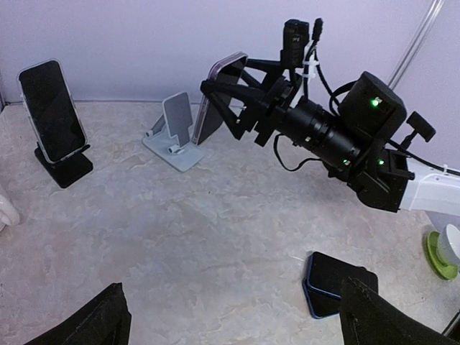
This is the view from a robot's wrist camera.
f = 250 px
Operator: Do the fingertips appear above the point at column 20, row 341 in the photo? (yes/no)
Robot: Yes.
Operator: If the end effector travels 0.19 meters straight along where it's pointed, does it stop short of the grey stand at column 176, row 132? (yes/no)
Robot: Yes.
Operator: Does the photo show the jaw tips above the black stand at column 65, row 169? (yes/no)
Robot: No.
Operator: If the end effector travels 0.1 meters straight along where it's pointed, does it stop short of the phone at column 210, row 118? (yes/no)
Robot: Yes.
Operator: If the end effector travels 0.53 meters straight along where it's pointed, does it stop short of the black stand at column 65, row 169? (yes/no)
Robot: No.
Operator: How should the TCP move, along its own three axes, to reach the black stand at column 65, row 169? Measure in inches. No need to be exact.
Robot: Left: 11 inches, down: 3 inches and forward: 11 inches.
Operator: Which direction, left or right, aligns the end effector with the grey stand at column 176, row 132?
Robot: Left.
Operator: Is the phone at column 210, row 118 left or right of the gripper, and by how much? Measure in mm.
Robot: Left: 29 millimeters.
